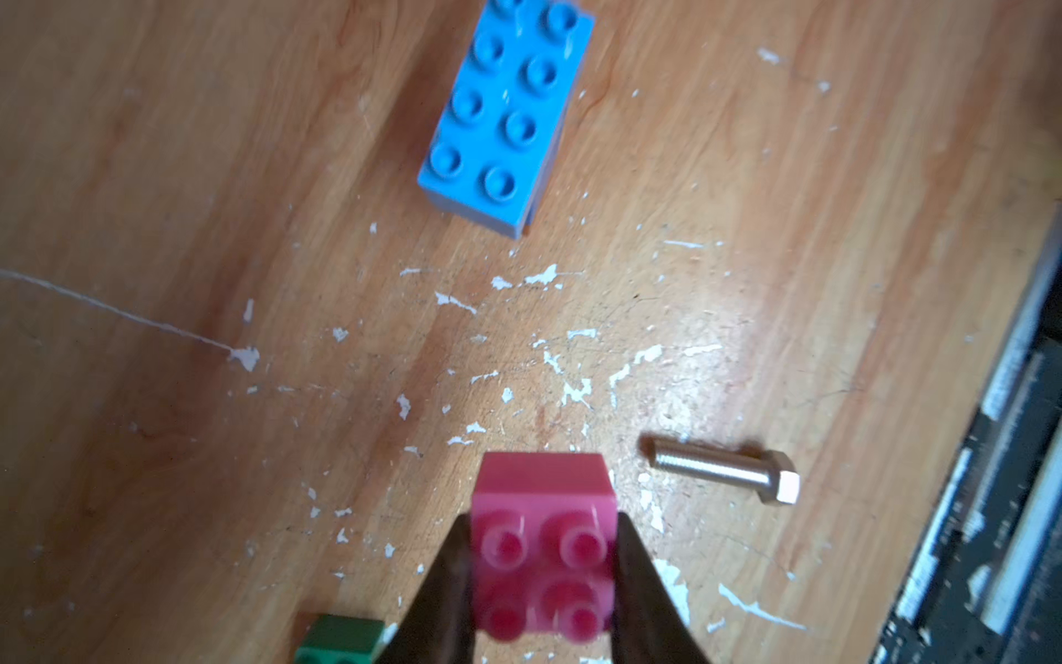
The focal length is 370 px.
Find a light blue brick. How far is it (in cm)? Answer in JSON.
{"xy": [488, 164], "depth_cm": 10.6}
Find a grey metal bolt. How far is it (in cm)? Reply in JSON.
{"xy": [769, 473], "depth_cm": 17.5}
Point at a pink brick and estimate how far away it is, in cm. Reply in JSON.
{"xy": [543, 499], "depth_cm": 7.8}
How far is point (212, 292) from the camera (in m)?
0.174
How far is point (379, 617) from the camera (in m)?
0.177
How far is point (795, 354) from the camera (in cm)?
19.4
